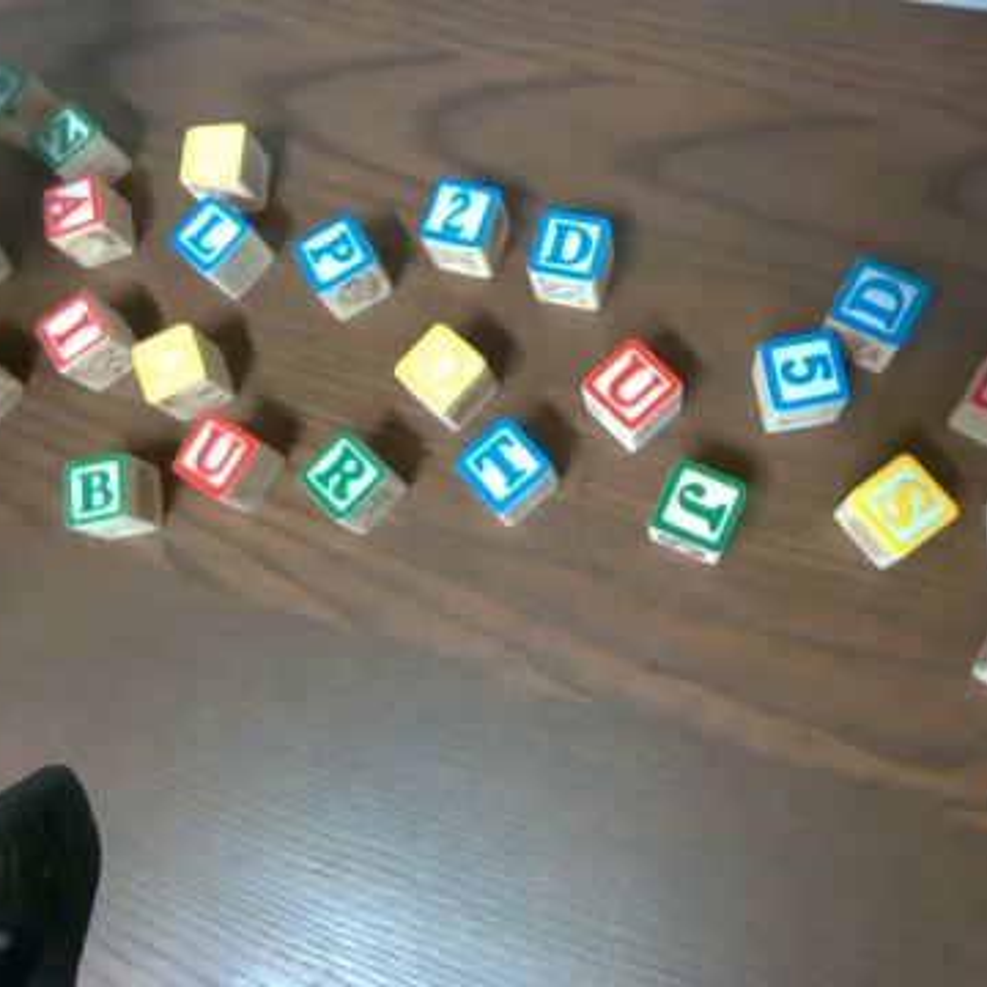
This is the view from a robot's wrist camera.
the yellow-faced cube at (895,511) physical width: 3.5 cm
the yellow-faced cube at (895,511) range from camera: 33.2 cm
